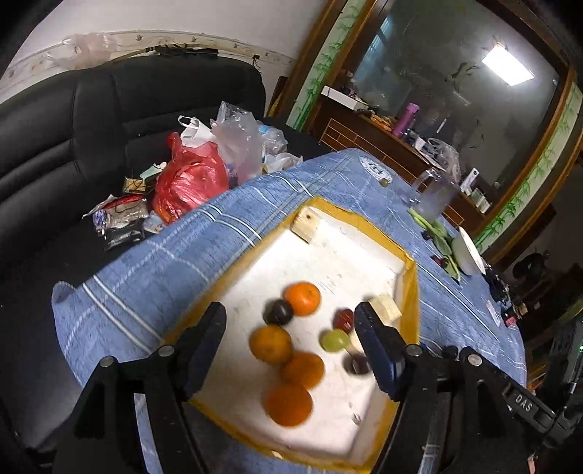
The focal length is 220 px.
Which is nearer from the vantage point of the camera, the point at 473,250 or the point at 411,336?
the point at 411,336

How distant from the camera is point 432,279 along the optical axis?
361 mm

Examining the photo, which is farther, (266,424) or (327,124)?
(327,124)

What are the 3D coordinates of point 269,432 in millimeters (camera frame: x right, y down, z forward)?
(-16, 147, 129)

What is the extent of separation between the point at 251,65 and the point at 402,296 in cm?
126.5

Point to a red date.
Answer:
(344, 319)

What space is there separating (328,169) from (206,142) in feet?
1.334

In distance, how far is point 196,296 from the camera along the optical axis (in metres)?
0.174

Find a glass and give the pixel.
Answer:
[434,197]

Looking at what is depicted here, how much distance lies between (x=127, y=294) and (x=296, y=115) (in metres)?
1.594

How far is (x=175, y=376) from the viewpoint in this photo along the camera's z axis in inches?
2.40

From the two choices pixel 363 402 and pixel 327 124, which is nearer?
pixel 363 402

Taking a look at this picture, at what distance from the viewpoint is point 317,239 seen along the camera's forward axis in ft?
1.004

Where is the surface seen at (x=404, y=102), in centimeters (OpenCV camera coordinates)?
(69.0, -86.3, 101.9)

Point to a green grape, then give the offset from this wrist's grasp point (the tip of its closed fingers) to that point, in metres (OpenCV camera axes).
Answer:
(334,341), offset (0.041, 0.054, 0.062)

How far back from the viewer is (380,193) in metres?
0.524

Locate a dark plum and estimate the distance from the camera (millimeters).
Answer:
[278,312], 186 millimeters

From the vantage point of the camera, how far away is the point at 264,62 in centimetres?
111.5

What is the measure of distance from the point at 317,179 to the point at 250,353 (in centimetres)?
32.5

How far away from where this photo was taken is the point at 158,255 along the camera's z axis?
18.7cm

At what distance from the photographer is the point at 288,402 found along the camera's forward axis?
127 millimetres

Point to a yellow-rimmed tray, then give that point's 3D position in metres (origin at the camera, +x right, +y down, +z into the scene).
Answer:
(410, 277), at (0.172, 0.046, 0.286)
